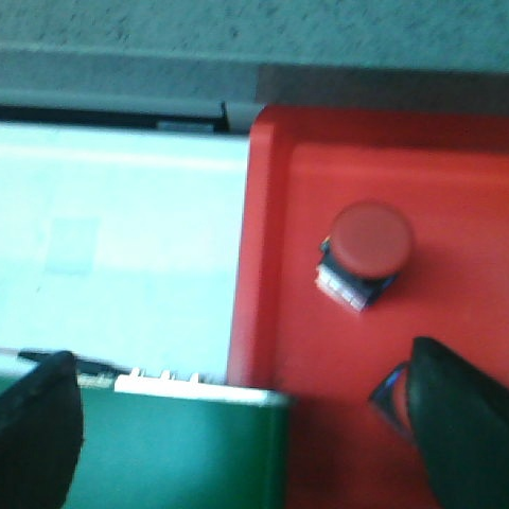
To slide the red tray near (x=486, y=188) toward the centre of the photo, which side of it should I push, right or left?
right
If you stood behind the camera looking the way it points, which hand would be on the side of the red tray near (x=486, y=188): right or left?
right
